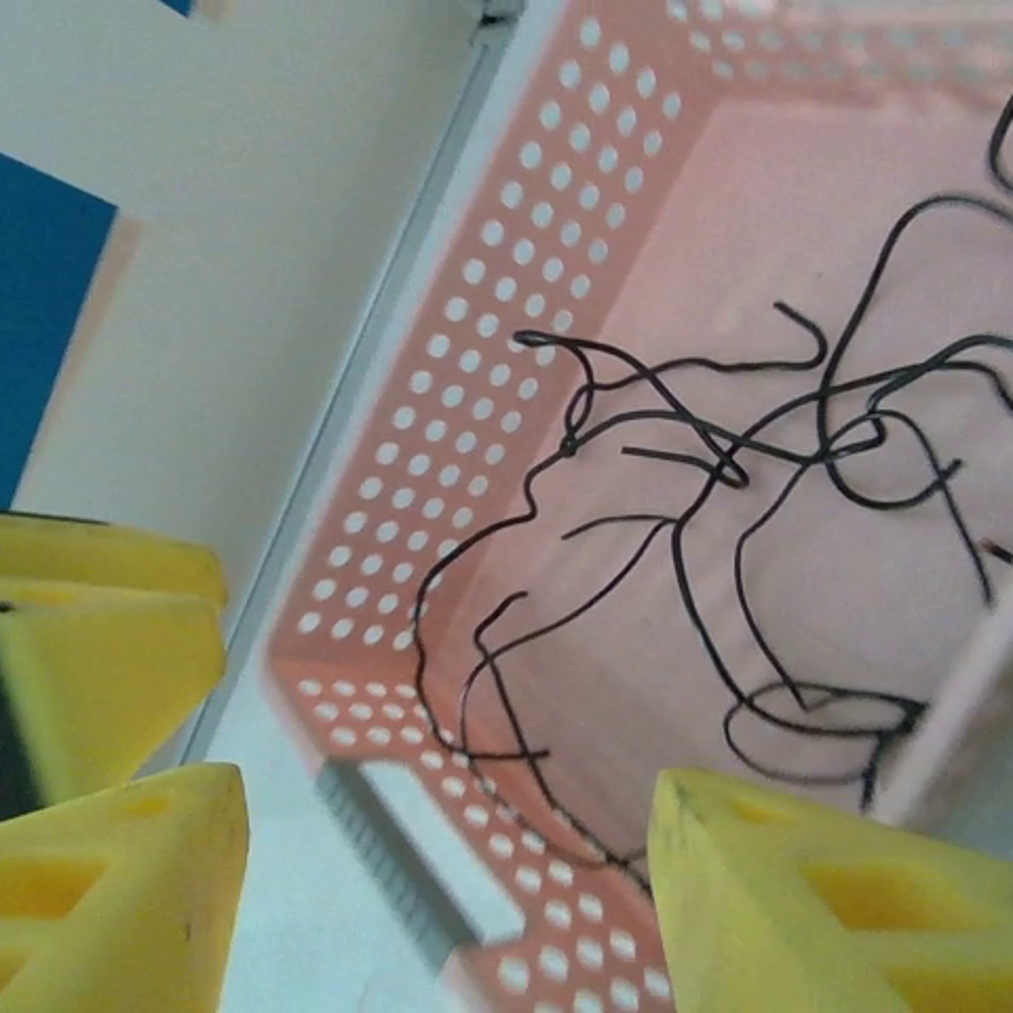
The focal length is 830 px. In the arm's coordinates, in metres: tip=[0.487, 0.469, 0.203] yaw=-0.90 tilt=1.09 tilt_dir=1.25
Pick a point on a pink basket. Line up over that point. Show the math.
Pink basket: pixel (705, 163)
Where the gripper would land: (964, 819)
Gap right in the image ≈ -0.039 m
Gap up in the image ≈ 0.234 m
Image right, in the arm's axes = (cos(yaw), sin(yaw)) = (cos(-0.90), sin(-0.90)) = (0.622, -0.783)
Image up, in the arm's axes = (-sin(yaw), cos(yaw)) = (0.783, 0.622)
Move = gap right × image right + gap up × image up = -0.039 × (0.622, -0.783) + 0.234 × (0.783, 0.622) = (0.159, 0.176) m
Target = tip + move = (0.487, 0.469) + (0.159, 0.176) = (0.646, 0.645) m
Length of the move = √(0.159² + 0.176²) = 0.237 m
Lined up before moving (within 0.02 m)? 0.237 ≥ 0.02, so no
